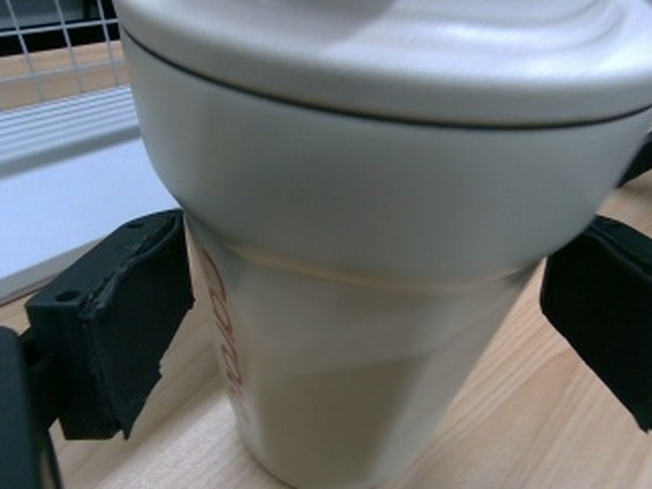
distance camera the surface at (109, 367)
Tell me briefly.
Estimated at 7.1 centimetres.
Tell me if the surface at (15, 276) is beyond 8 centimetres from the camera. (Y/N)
Y
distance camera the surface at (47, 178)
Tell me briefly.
Its depth is about 23.4 centimetres.
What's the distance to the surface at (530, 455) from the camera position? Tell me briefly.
Depth: 15.9 centimetres.
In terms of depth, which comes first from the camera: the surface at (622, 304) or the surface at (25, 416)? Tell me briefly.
Closer: the surface at (25, 416)
